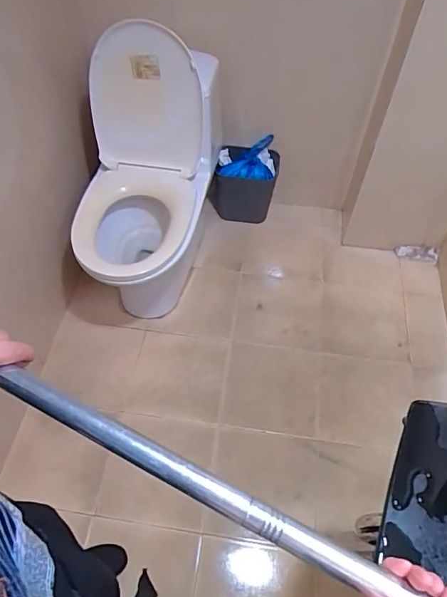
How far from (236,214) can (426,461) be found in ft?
4.973

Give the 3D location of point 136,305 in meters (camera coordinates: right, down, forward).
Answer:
(-0.314, 0.027, 1.657)

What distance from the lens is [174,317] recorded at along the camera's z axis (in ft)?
5.434

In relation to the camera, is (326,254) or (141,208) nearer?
(141,208)

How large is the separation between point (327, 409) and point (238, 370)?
0.311m

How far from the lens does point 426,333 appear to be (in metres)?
1.662

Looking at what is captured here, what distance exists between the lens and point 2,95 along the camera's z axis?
1226mm

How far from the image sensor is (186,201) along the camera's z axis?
1527mm

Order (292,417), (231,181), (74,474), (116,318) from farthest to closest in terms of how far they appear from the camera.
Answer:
(231,181) → (116,318) → (292,417) → (74,474)

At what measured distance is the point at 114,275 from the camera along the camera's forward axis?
1.245 meters

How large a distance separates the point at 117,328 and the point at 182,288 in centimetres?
28.4

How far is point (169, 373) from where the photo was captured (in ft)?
5.065

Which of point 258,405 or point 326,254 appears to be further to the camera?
point 326,254

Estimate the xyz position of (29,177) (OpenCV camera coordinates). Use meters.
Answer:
(-0.609, -0.379, 1.441)

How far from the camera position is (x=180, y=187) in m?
1.537

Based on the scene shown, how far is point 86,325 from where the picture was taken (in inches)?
63.54

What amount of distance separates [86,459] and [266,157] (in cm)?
132.4

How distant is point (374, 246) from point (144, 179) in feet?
3.291

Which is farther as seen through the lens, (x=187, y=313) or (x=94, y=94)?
(x=187, y=313)

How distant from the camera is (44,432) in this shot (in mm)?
1350

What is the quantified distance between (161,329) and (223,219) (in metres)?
0.641

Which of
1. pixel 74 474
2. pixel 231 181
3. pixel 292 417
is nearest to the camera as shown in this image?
pixel 74 474

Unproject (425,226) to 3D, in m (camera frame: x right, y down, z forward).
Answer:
(0.806, -0.289, 1.862)
